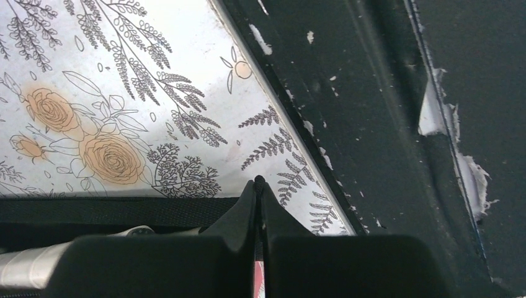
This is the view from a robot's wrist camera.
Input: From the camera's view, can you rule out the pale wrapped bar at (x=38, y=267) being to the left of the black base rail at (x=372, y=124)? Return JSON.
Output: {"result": "no"}
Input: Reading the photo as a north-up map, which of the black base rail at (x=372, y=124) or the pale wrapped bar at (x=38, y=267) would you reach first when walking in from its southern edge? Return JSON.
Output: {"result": "the pale wrapped bar"}
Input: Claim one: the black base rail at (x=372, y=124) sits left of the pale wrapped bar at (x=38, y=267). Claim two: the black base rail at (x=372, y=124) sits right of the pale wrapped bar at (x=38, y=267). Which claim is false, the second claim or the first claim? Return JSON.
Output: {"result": "the first claim"}
